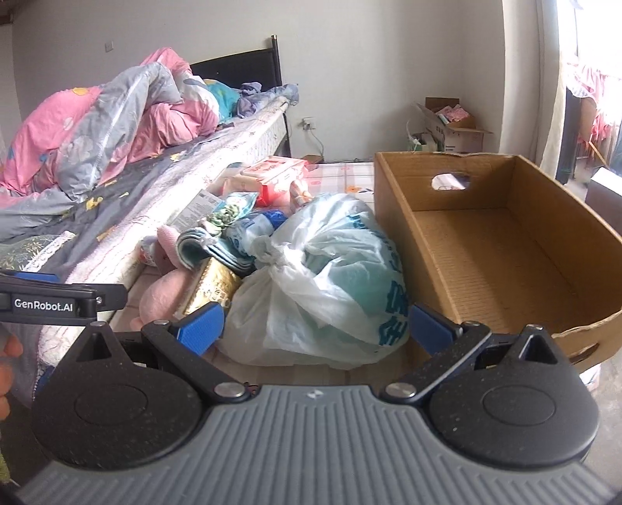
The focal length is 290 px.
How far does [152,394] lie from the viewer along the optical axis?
0.162 feet

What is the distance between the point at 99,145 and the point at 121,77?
0.283m

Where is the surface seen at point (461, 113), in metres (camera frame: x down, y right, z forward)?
(-0.794, 0.932, 1.573)

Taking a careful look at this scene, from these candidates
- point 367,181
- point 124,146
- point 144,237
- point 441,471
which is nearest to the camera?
point 441,471

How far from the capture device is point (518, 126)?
4.312 ft

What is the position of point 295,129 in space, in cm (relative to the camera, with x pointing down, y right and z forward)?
(-79.2, -14.6, 202.8)

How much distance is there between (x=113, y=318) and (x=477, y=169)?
2.132 ft

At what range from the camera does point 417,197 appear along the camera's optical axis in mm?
486

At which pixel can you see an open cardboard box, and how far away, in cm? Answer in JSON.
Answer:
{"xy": [505, 249], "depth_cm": 39.5}

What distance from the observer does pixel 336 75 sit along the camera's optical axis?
178.1 centimetres

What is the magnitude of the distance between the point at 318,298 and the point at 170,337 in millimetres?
179

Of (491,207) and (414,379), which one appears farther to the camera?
(491,207)

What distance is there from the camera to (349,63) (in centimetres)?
172.7

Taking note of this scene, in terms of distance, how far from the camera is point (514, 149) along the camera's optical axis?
1.399m

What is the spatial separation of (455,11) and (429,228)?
197.0cm

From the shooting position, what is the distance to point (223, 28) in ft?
5.266

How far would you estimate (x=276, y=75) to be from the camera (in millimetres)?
1761

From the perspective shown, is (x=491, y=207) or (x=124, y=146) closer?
(x=491, y=207)
